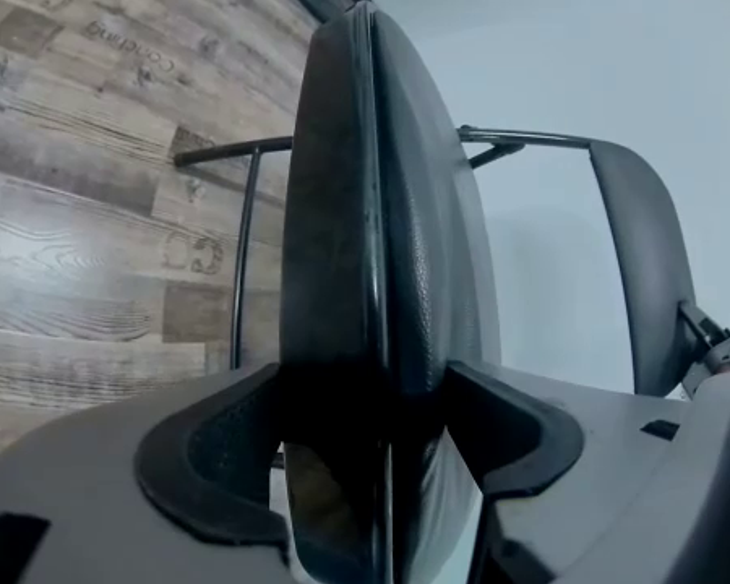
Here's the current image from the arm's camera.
### Please tell me the depth of the spot at pixel <553, 300> as seen from the camera. Answer in a sentence.
The depth is 55.6 cm.

### Give me the range from the camera to the spot at pixel <575, 299>. Tell me briefly.
Close to 52.4 cm.

### Between the spot at pixel <553, 300> and the spot at pixel <575, 299>, how far is it? Tell me briefly.
About 5.5 cm, straight-line.

